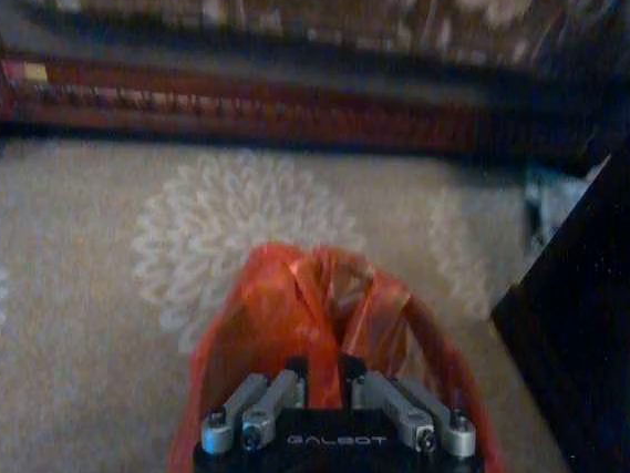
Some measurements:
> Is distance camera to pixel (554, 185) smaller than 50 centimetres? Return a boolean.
False
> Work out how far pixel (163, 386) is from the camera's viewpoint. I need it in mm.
494 millimetres.
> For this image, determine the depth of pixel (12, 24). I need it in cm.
53.9 centimetres.
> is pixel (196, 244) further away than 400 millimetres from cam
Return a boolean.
True
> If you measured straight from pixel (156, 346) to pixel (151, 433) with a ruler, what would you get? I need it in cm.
10.0 centimetres.
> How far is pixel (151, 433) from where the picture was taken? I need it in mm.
456 millimetres.
